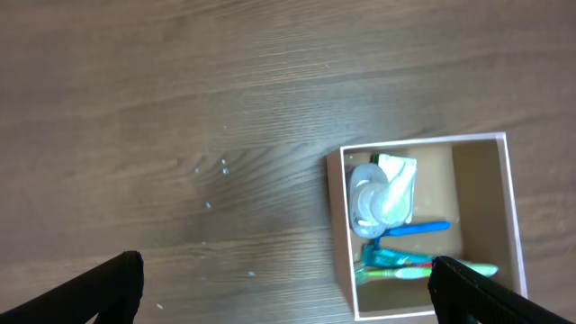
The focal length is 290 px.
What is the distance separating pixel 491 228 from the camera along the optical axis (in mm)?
348

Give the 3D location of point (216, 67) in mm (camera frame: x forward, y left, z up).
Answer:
(429, 108, 141)

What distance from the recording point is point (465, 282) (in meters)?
0.08

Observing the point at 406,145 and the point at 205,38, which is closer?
the point at 406,145

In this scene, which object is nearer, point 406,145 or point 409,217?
point 406,145

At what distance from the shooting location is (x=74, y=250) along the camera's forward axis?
1.339 feet

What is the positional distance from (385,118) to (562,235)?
30.5 centimetres

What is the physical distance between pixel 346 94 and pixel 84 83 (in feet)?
1.26

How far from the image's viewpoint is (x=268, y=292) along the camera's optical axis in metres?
0.41

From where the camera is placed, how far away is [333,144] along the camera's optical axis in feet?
1.39

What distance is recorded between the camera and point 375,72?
43.2 cm

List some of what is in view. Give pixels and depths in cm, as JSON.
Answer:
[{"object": "container", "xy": [510, 207], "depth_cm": 31.9}]

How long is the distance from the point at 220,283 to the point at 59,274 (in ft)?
0.74

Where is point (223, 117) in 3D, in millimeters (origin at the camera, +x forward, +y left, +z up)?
(425, 96, 66)

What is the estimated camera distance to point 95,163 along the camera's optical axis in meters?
0.42

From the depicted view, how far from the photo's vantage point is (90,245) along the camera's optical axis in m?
0.41

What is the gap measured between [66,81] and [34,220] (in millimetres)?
204
